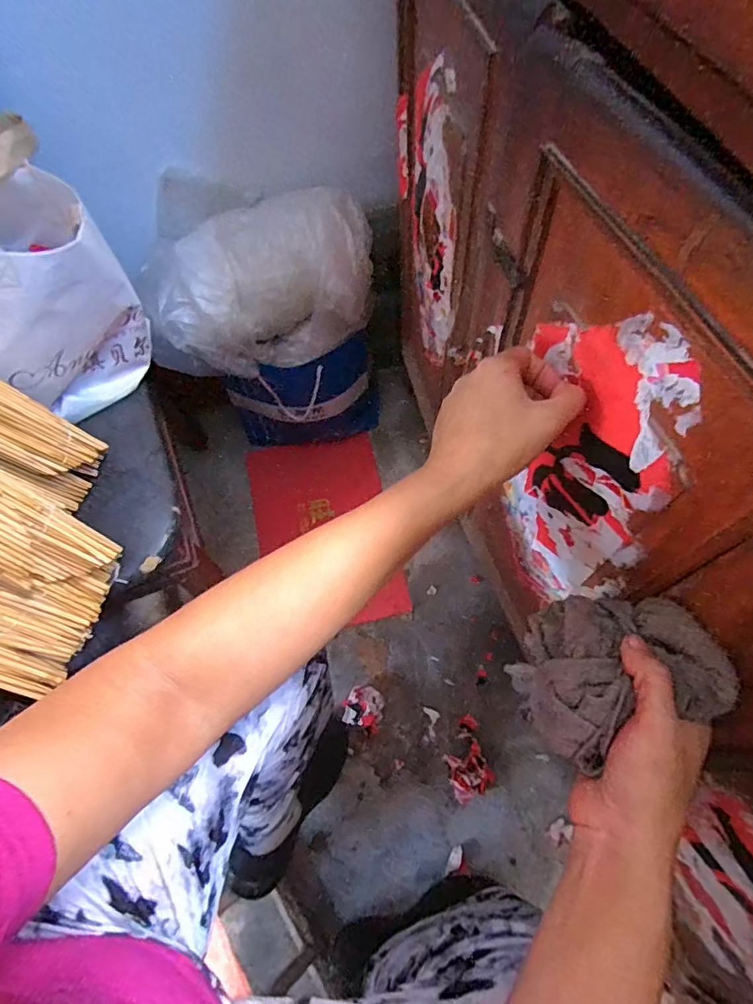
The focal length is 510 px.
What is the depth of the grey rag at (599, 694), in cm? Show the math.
Edges: (525, 713), (707, 631)
Physical size ≈ 13.3 cm
Apparent size = √((707 − 525)² + (713 − 631)²) = 200 px
Depth = focal length × physical size ÷ apparent size = 510 × 13.3 ÷ 200 = 33.9 cm
